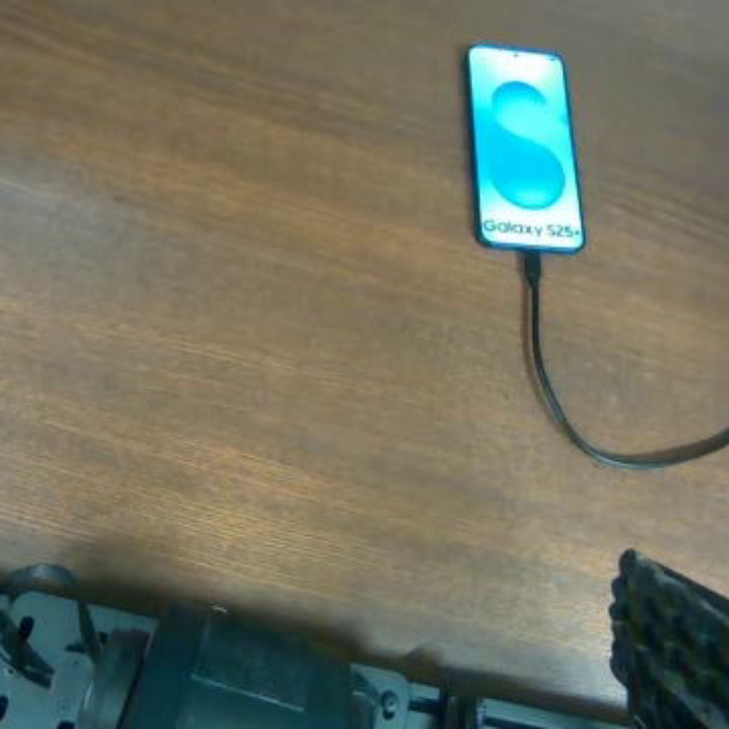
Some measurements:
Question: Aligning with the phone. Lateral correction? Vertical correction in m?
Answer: Right 0.147 m, then up 0.020 m.

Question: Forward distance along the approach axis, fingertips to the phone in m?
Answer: 0.415 m.

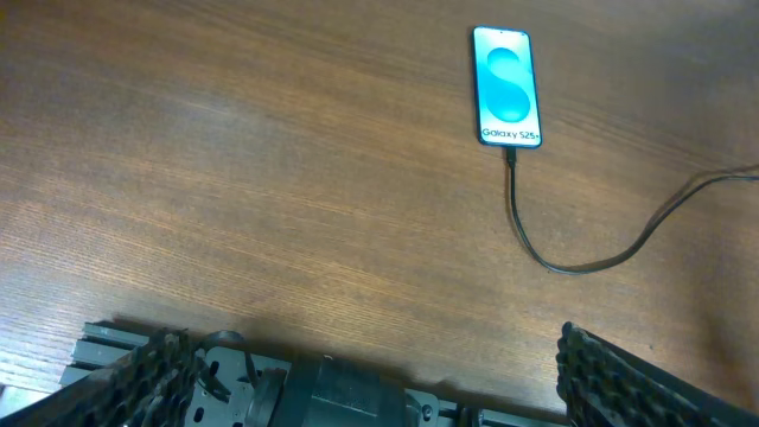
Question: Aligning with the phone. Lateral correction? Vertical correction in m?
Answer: Right 0.147 m, then up 0.022 m.

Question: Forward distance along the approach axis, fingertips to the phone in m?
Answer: 0.418 m.

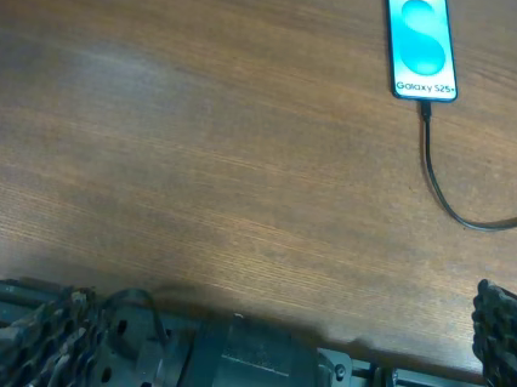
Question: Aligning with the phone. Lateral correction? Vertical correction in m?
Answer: Right 0.147 m, then up 0.020 m.

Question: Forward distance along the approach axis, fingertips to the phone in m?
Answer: 0.415 m.

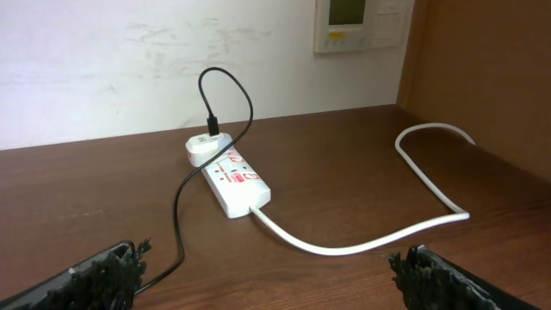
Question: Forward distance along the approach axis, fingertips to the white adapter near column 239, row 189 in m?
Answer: 0.247 m.

